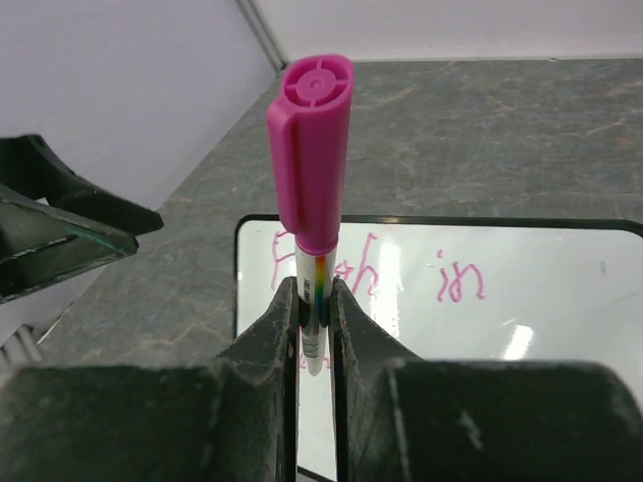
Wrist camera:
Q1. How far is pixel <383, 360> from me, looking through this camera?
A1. 3.1in

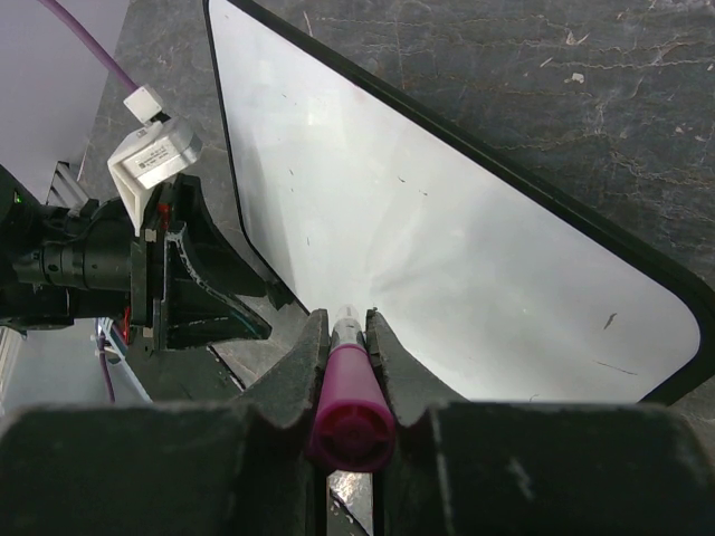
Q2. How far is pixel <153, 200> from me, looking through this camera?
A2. 11.1in

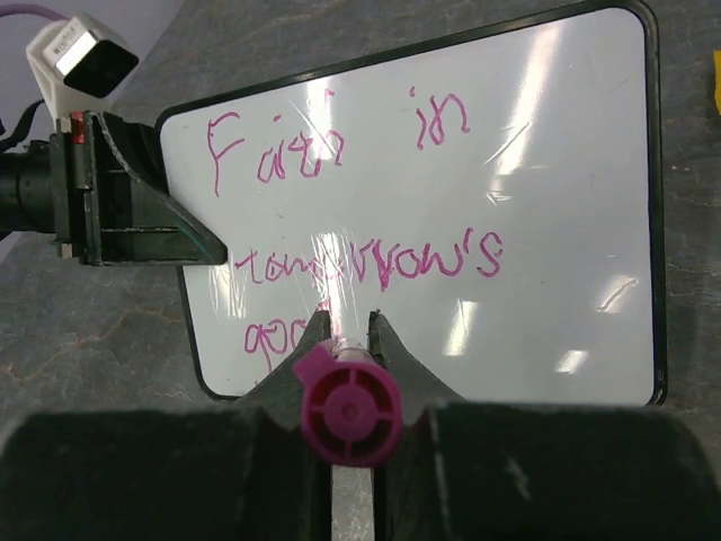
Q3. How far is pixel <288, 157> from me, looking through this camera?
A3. 10.6in

